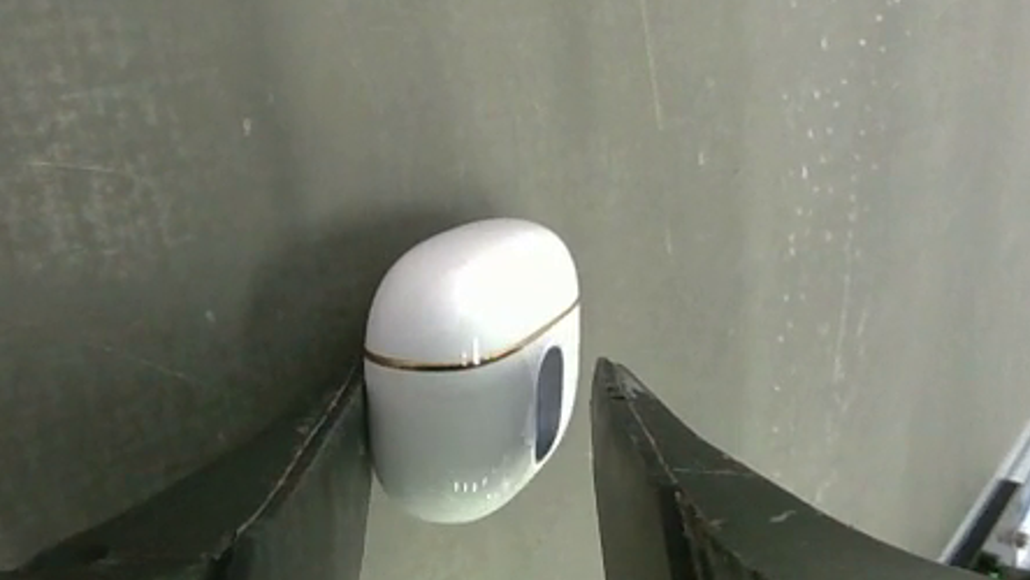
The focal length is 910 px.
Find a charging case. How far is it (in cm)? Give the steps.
Location: (465, 319)
Edges: (472, 223), (472, 520)
Apparent span = 520 - 223 = 297 px
Physical span ≈ 4.8 cm
Depth = focal length × physical span / apparent span = 910 × 4.8 / 297 = 14.7 cm
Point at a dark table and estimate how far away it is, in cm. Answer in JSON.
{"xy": [68, 63], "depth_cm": 11.2}
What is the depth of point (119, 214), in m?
0.120
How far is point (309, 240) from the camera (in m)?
0.143
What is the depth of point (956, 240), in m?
0.406
